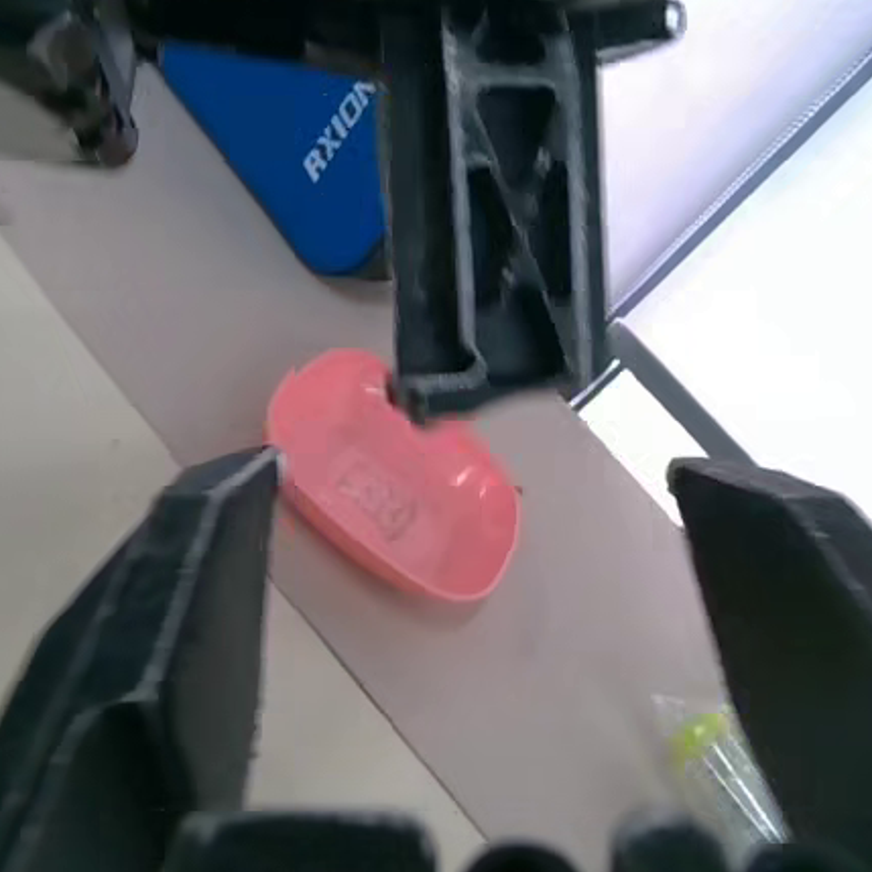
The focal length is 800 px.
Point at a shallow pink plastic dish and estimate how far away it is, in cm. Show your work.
Pixel: (395, 484)
Endpoints: (275, 392), (507, 566)
Apparent size = √((507 − 275)² + (566 − 392)²) = 290 px
Physical size ≈ 15.2 cm
Distance from the camera = focal length × physical size / apparent size = 800 × 15.2 / 290 = 41.9 cm
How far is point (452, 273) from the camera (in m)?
0.087
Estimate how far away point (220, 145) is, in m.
0.585
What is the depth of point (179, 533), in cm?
7.3
